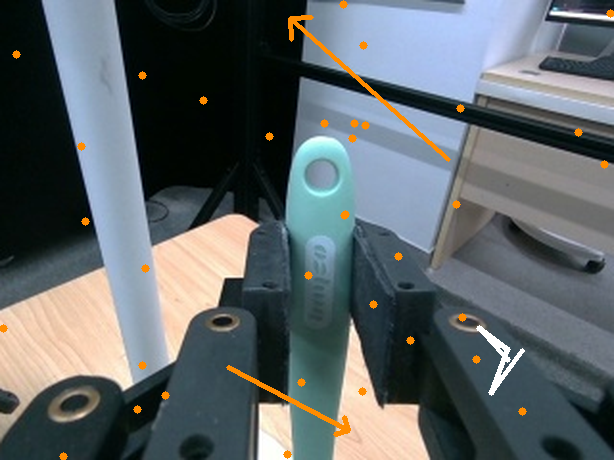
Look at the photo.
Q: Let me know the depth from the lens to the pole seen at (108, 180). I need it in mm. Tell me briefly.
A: About 137mm from the camera.
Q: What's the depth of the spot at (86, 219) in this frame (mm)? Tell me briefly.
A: 1487mm from the camera.
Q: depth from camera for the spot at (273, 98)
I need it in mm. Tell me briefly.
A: 1627mm from the camera.
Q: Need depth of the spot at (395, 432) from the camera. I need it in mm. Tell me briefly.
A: It's roughly 414mm from the lens.
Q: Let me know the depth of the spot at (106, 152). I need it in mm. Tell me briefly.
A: Depth: 132mm.
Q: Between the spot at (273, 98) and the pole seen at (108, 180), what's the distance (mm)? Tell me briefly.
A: About 1572mm.
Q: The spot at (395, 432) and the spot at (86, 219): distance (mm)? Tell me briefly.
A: 1418mm or so.
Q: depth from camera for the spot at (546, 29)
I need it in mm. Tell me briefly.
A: Maybe 1564mm.
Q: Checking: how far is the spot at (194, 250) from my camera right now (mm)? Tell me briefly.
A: 638mm, roughly.
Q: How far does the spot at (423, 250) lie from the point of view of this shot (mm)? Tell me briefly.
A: Maybe 1677mm.
